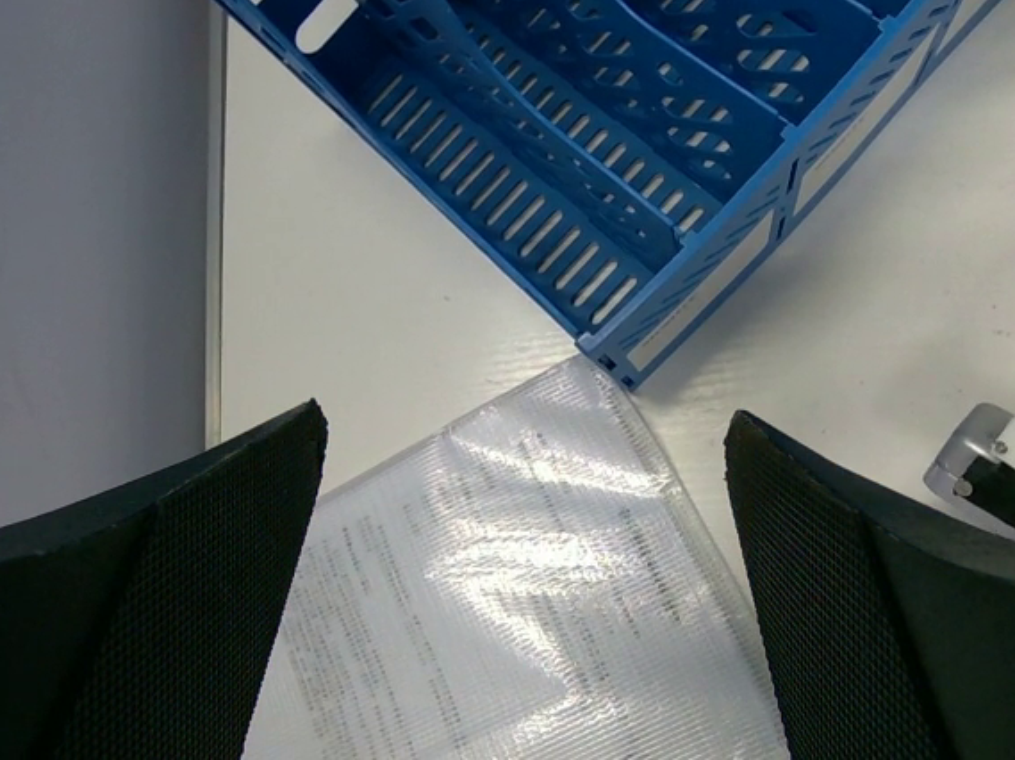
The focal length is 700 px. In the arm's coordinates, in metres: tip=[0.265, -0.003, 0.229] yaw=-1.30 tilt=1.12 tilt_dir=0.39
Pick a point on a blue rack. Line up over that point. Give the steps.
Blue rack: pixel (625, 90)
Going straight down, the gripper lands at: (643, 462)
Gap right in the picture ≈ 0.000 m
Gap up in the picture ≈ 0.177 m
Picture right, in the arm's axes = (cos(yaw), sin(yaw)) = (cos(-1.30), sin(-1.30)) = (0.267, -0.964)
Picture up, in the arm's axes = (-sin(yaw), cos(yaw)) = (0.964, 0.267)
Move = gap right · picture right + gap up · picture up = 0.000 · (0.267, -0.964) + 0.177 · (0.964, 0.267) = (0.171, 0.047) m
New position = tip + move = (0.265, -0.003) + (0.171, 0.047) = (0.436, 0.044) m
Distance to move = √(0.171² + 0.047²) = 0.177 m
Lined up before moving (within 0.02 m)? 0.177 ≥ 0.02, so no
